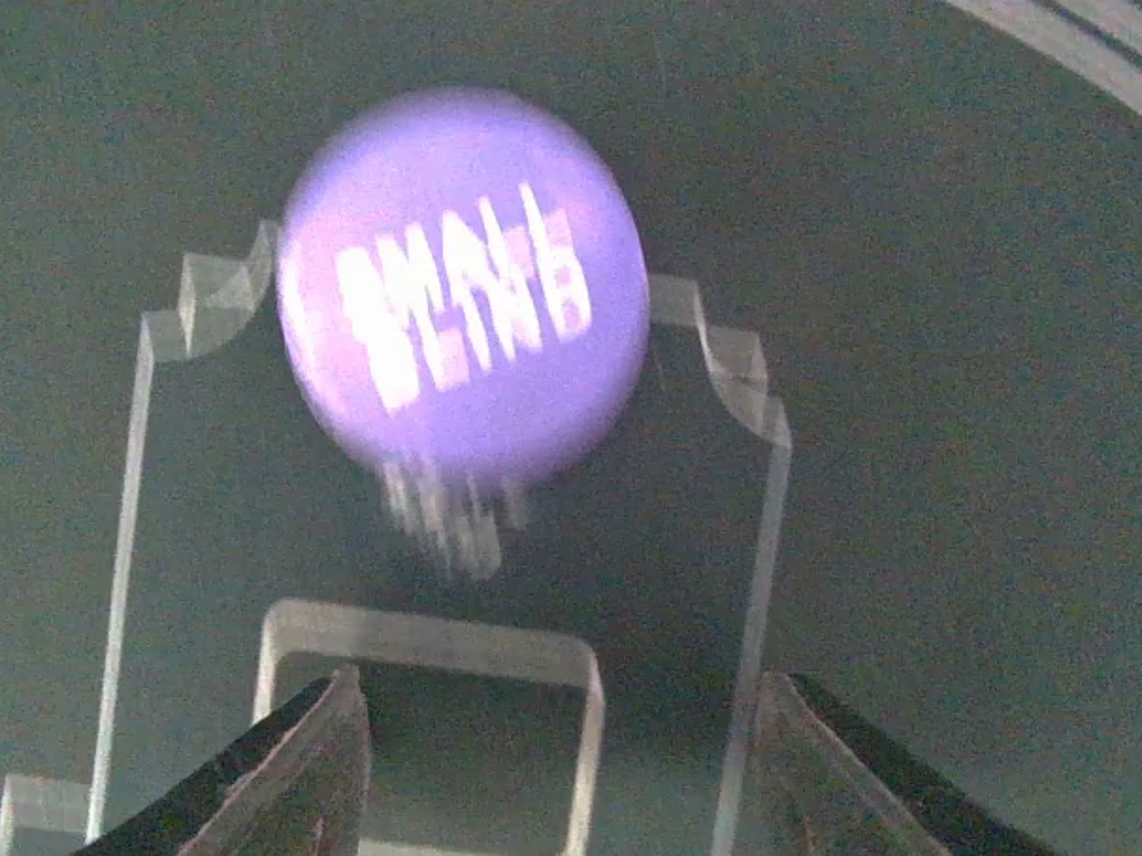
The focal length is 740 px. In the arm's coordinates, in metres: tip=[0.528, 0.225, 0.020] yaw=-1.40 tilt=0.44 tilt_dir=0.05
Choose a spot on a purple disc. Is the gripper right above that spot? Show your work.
Purple disc: pixel (464, 281)
Spot straight below the gripper: (560, 699)
Gap right in the picture ≈ -0.013 m
Gap up in the picture ≈ 0.056 m
Picture right, in the arm's axes = (cos(yaw), sin(yaw)) = (cos(-1.40), sin(-1.40)) = (0.170, -0.985)
Picture up, in the arm's axes = (-sin(yaw), cos(yaw)) = (0.985, 0.170)
Move = gap right × picture right + gap up × picture up = -0.013 × (0.170, -0.985) + 0.056 × (0.985, 0.170) = (0.053, 0.022) m
Goal = tip + move = (0.528, 0.225) + (0.053, 0.022) = (0.581, 0.247) m
Distance to move = √(0.053² + 0.022²) = 0.057 m
Lined up (within 0.02 m)? 0.057 ≥ 0.02, so no
